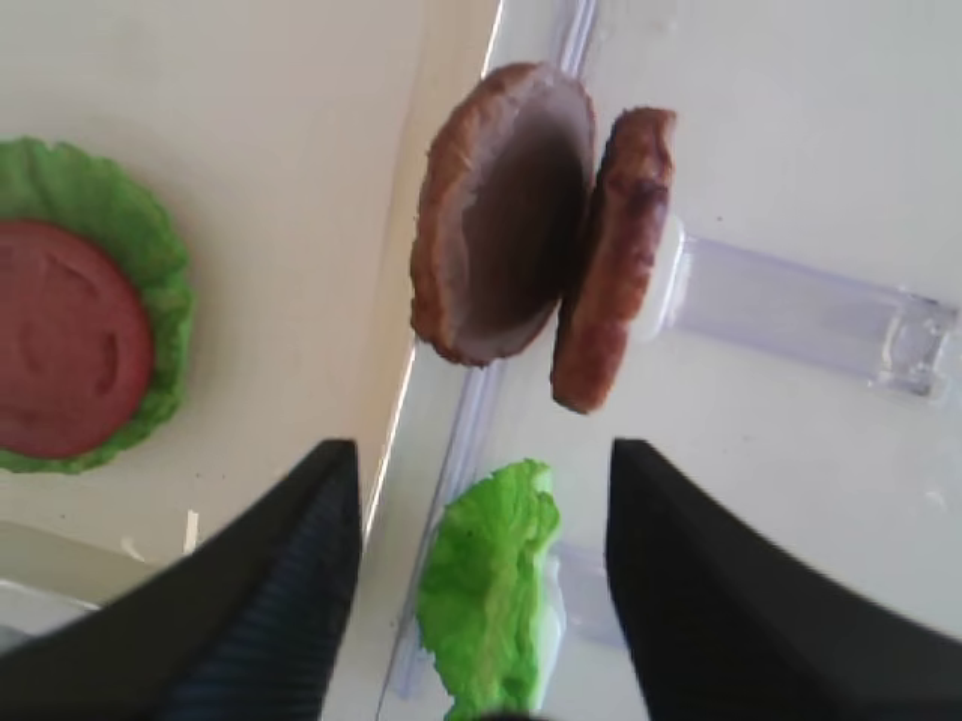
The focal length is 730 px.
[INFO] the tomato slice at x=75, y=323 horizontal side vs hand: left
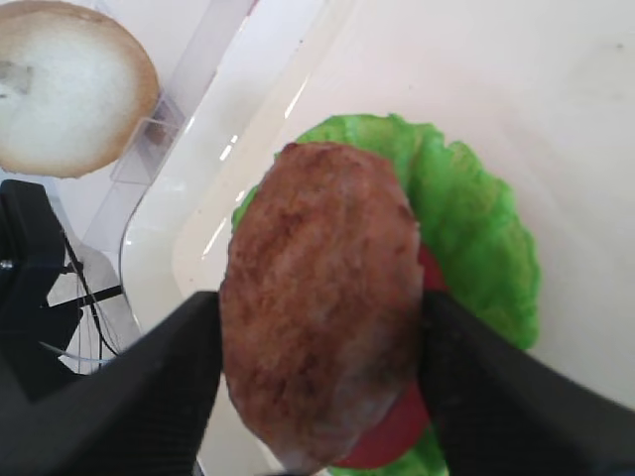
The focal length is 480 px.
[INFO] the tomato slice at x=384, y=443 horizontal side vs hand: right
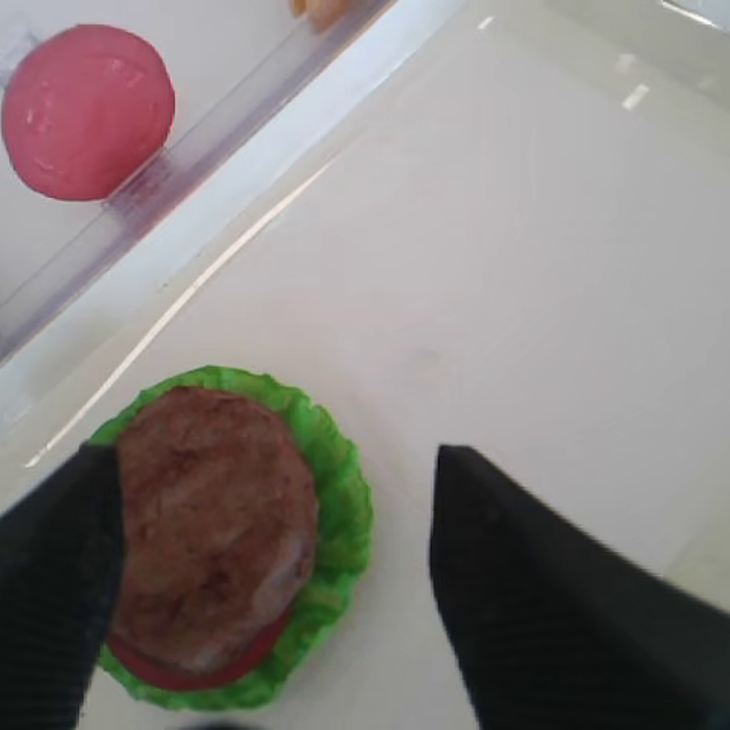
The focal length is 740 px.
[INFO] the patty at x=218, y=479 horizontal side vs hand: left
